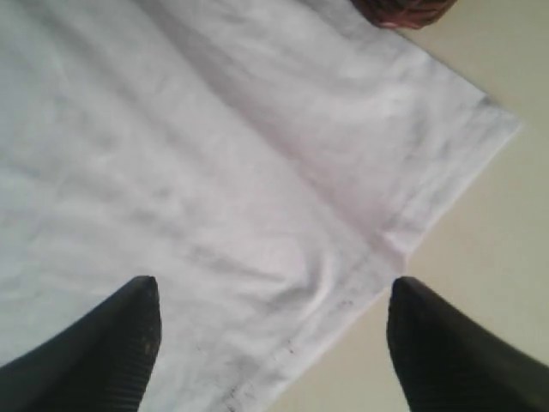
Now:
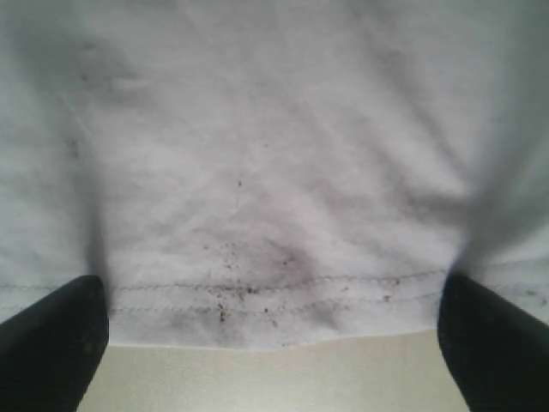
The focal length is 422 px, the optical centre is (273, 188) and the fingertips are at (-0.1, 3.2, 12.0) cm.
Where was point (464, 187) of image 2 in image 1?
[283, 284]
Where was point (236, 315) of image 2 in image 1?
[240, 405]
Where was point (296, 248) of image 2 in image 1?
[239, 357]
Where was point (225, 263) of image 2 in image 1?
[216, 386]
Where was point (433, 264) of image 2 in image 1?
[297, 322]
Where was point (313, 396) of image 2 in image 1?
out of view
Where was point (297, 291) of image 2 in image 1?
[254, 375]
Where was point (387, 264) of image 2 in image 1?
[280, 336]
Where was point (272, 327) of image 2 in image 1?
[254, 400]
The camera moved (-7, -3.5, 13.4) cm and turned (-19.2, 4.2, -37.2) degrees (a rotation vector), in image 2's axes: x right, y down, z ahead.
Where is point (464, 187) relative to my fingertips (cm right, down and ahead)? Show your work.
Match in image 1: (283, 284)
Lens distortion: small
Corrected for the turn = (283, 284) rotated by (19.2, -4.2, 37.2) degrees = (239, 127)
Disparity in x = 239 − 464 = -225 px
Pixels from centre = 239 − 273 = -34 px
Depth = (focal length × move right − pixels from centre × move ahead) ÷ disparity = (422 × (-7) − (-34) × 13.4) ÷ (-225) = (-2954 − (-455.6)) ÷ (-225) = -2498.4 ÷ (-225) = 11.1 cm
Right of the camera = (x − centre x) × depth ÷ focal length = (464 − 273) × 11.1 ÷ 422 = 5.0 cm
Down from the camera = (y − centre y) × depth ÷ focal length = (187 − 188) × 11.1 ÷ 422 = 0.0 cm
Offset = (right, down, depth) − fingertips = (5.0, 0.0, 11.1) − (-0.1, 3.2, 12.0) = (5.1, -3.2, -0.9) cm
Would closing now pinch that exact spot? no
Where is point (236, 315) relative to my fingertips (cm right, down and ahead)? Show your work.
Match in image 1: (240, 405)
Lens distortion: small
Corrected for the turn = (240, 405) rotated by (19.2, -4.2, 37.2) degrees = (141, 192)
Disparity in y = 192 − 315 = -123 px
Pixels from centre = 192 − 188 = 4 px
Depth = (focal length × move down − pixels from centre × move ahead) ÷ disparity = (422 × (-3.5) − 4 × 13.4) ÷ (-123) = (-1477 − 53.6) ÷ (-123) = -1530.6 ÷ (-123) = 12.4 cm
Right of the camera = (x − centre x) × depth ÷ focal length = (236 − 273) × 12.4 ÷ 422 = -1.1 cm
Down from the camera = (y − centre y) × depth ÷ focal length = (315 − 188) × 12.4 ÷ 422 = 3.7 cm
Offset = (right, down, depth) − fingertips = (-1.1, 3.7, 12.4) − (-0.1, 3.2, 12.0) = (-1.0, 0.5, 0.4) cm
Would closing now pinch that exact spot? yes
